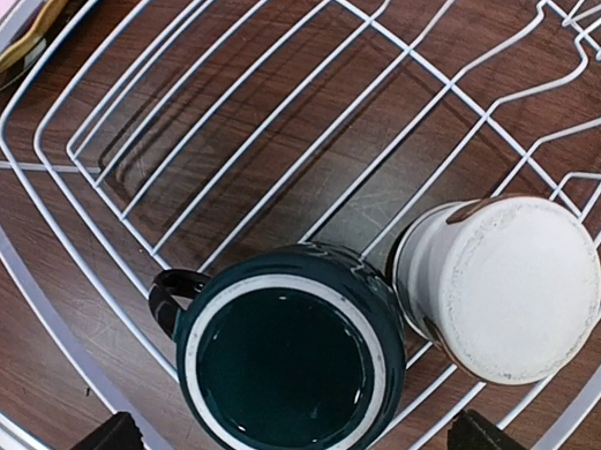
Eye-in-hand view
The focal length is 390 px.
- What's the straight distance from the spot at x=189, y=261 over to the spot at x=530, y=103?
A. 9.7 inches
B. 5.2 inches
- A
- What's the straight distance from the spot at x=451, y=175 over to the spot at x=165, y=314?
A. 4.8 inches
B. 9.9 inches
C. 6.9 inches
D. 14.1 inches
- C
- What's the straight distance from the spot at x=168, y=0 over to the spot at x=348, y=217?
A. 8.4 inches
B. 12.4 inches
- A
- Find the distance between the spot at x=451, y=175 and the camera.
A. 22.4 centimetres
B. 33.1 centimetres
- A
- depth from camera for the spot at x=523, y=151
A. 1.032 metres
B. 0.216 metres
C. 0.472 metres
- B
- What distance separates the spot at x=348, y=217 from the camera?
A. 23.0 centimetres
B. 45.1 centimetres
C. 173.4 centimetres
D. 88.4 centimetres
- A
